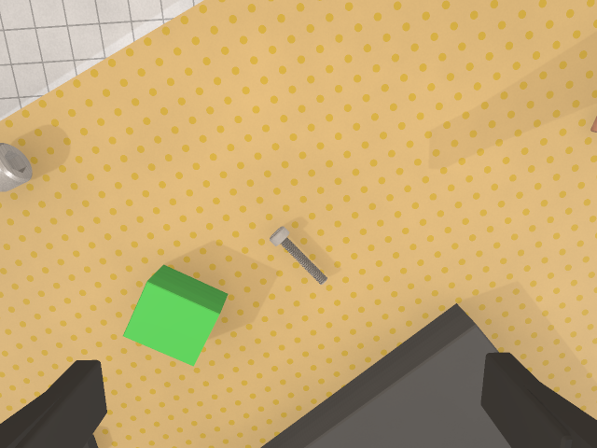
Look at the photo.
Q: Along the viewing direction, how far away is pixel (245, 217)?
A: 7.2 inches
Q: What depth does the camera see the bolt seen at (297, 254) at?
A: 7.1 inches
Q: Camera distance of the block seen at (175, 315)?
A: 6.7 inches
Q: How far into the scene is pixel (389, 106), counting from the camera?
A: 6.7 inches
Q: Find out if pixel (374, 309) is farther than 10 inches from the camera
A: no
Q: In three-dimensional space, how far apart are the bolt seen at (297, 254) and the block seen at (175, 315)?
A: 2.4 inches
